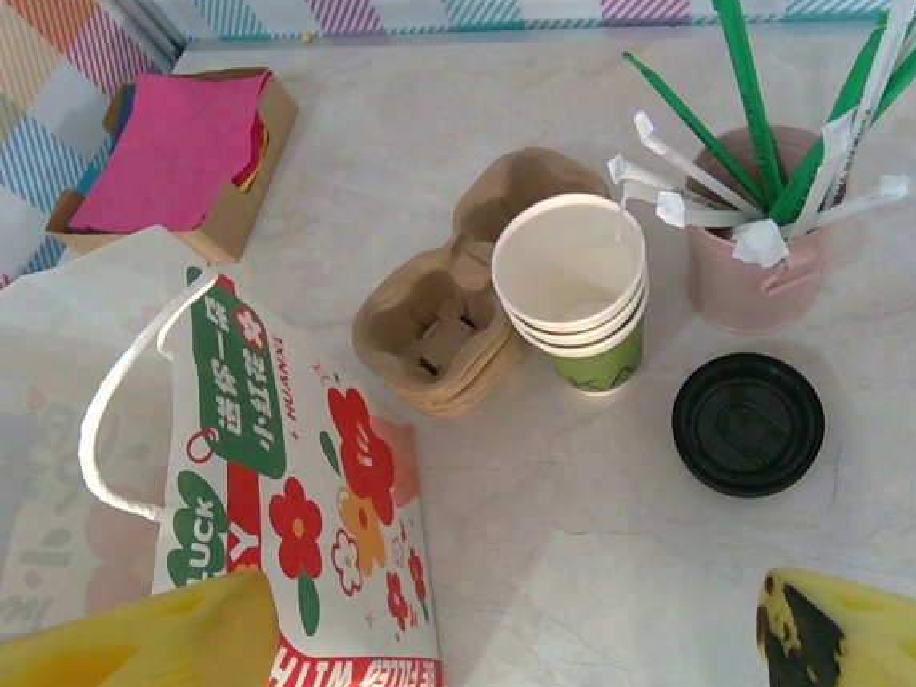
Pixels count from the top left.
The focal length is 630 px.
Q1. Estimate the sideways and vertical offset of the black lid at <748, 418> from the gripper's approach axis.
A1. 15.6 centimetres to the right; 13.9 centimetres down

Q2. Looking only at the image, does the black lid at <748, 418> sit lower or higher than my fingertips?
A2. higher

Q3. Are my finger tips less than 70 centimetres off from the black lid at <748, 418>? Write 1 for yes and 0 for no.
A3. 1

